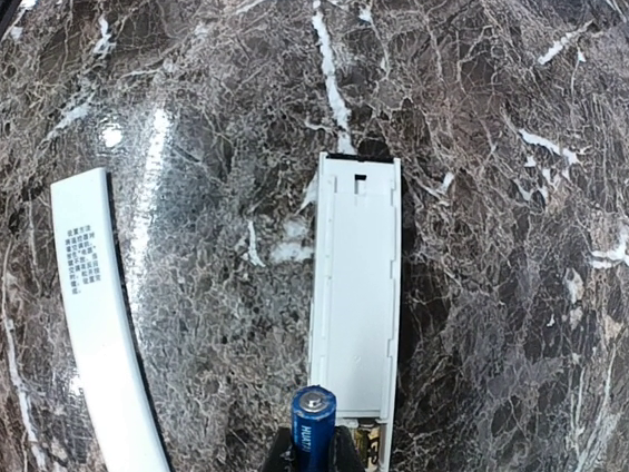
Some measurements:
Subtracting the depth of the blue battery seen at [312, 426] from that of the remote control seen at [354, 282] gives 5 centimetres.
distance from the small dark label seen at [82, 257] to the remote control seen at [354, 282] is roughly 11 centimetres
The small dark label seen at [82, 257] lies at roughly 14 centimetres from the camera.
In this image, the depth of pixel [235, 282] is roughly 14 centimetres.
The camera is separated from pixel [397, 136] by 16 centimetres.
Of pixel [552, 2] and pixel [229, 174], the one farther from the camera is pixel [552, 2].
